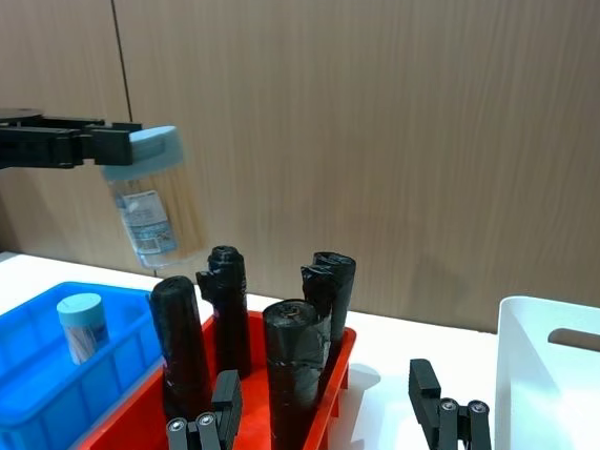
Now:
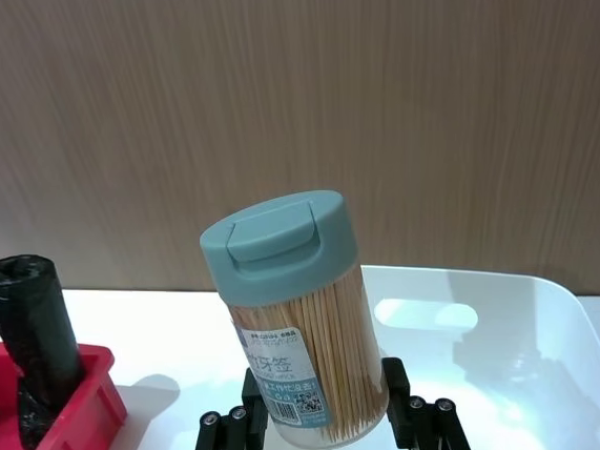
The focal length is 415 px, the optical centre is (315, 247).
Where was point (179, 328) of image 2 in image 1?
[366, 337]
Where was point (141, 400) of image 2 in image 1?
[352, 376]
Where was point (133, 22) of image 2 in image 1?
[398, 120]
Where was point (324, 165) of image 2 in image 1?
[507, 230]
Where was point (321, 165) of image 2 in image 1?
[504, 230]
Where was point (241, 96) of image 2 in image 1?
[458, 175]
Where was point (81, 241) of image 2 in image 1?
[297, 260]
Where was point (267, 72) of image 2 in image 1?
[482, 161]
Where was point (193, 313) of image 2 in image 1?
[375, 329]
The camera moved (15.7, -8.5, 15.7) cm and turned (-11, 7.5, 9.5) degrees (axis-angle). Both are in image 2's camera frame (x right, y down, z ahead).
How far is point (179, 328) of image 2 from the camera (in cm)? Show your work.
Same point in image 1: (366, 337)
Lens distortion: small
Without the rotation = (366, 337) rotated by (11, -7.5, -9.5) degrees = (318, 251)
Disparity in x = 318 - 179 = 139 px
Pixels from centre = 318 - 315 = 3 px
Depth = (focal length × move right - pixels from centre × move ahead) / disparity = (415 × 15.7 - 3 × 15.7) / 139 = (6515.5 - 47.1) / 139 = 6468.4 / 139 = 46.5 cm
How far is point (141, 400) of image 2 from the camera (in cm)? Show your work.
Same point in image 1: (352, 376)
Lens distortion: small
Without the rotation = (352, 376) rotated by (11, -7.5, -9.5) degrees = (311, 289)
Disparity in x = 311 - 141 = 170 px
Pixels from centre = 311 - 315 = -4 px
Depth = (focal length × move right - pixels from centre × move ahead) / disparity = (415 × 15.7 - (-4) × 15.7) / 170 = (6515.5 - (-62.8)) / 170 = 6578.3 / 170 = 38.7 cm
